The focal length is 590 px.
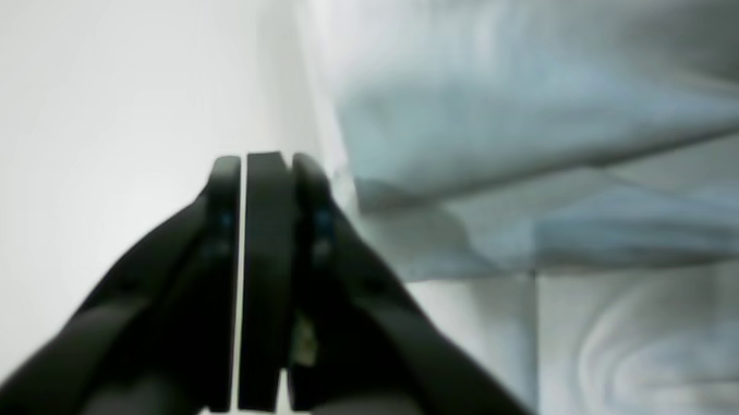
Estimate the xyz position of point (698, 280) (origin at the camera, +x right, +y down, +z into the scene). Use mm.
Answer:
(118, 27, 239)

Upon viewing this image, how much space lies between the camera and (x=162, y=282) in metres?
0.081

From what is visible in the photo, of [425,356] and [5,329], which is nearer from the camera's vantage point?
[425,356]

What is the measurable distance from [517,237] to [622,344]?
2.32 inches

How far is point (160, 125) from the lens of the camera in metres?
0.231

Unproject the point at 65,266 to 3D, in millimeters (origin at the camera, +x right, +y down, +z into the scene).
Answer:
(-134, 26, 242)

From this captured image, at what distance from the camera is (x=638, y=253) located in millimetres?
236

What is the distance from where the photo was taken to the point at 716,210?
232 millimetres

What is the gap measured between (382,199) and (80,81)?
13.2 cm

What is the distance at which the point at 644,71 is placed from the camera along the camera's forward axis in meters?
0.222

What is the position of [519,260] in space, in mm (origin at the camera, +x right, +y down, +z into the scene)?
(55, 21, 239)

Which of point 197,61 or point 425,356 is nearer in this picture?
point 425,356

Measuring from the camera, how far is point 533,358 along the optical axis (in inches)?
9.74

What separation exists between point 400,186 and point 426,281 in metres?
0.040

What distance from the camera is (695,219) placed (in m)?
0.232

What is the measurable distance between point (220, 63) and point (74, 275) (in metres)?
0.113

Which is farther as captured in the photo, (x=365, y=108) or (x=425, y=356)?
(x=365, y=108)

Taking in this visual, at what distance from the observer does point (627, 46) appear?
8.71 inches

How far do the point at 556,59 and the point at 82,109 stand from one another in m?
0.183

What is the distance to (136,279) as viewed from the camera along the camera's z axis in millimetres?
82

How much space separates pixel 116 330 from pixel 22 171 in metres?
0.206
